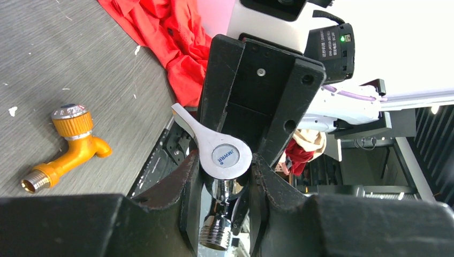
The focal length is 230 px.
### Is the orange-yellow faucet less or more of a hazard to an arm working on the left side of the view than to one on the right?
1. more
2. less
1

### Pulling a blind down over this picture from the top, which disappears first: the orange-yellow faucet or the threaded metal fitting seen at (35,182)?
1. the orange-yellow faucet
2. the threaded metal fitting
1

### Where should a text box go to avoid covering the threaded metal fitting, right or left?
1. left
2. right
2

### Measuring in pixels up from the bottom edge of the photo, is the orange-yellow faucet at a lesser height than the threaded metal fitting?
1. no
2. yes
1

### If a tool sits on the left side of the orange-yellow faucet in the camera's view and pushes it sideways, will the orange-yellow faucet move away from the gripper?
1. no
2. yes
1

